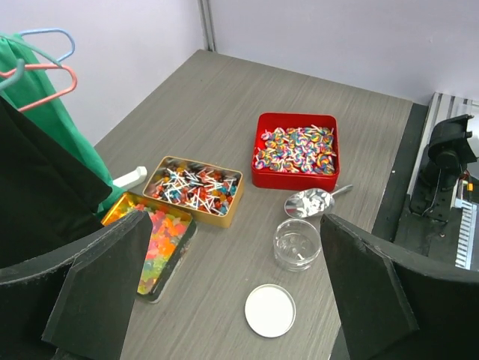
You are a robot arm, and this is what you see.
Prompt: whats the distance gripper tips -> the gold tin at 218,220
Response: 44 cm away.

